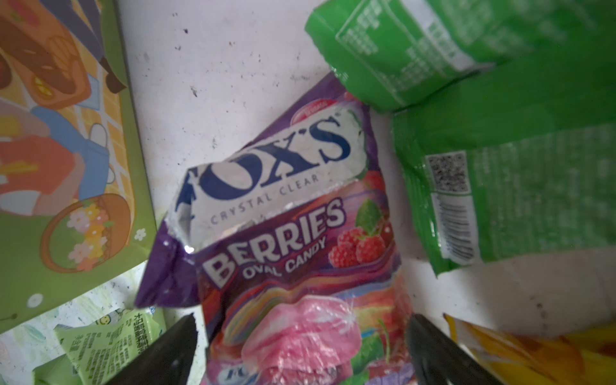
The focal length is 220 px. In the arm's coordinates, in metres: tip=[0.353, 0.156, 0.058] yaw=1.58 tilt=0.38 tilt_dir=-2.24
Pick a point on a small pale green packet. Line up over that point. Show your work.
Small pale green packet: at (101, 346)
Spot straight below the gripper: (299, 327)
Offset right in the image ≈ -0.164 m
Offset up in the image ≈ -0.067 m
Image right, in the arm's axes = (cos(yaw), sin(yaw)) = (cos(1.58), sin(1.58)) = (-0.009, 1.000)
Image up, in the arm's axes = (-sin(yaw), cos(yaw)) = (-1.000, -0.009)
Move = offset right × image right + offset up × image up = -0.164 × (-0.009, 1.000) + (-0.067) × (-1.000, -0.009) = (0.068, -0.163) m
Target = tip + move = (0.353, 0.156) + (0.068, -0.163) = (0.421, -0.007) m
Distance to move = √(0.068² + (-0.163)²) = 0.177 m
Lined up to begin with (within 0.02 m)? 0.177 ≥ 0.02, so no
